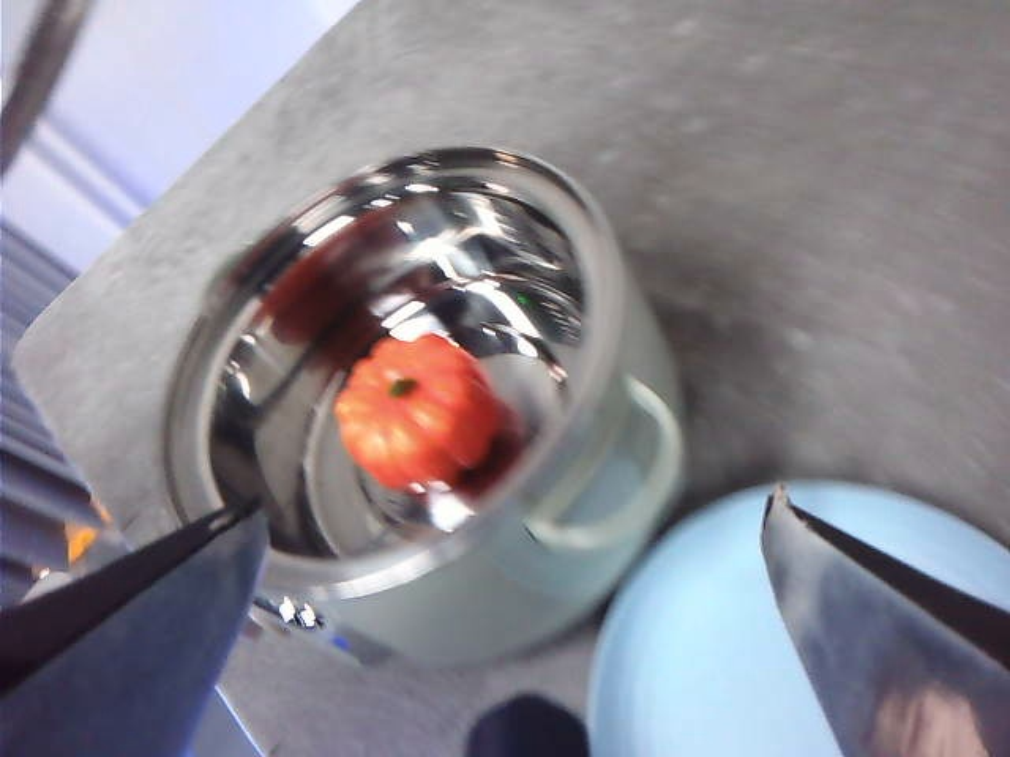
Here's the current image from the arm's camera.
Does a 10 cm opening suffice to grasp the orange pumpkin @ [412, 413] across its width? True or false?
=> true
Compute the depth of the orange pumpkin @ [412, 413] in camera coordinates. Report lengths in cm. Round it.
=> around 34 cm
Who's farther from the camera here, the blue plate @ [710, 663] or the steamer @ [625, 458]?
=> the blue plate
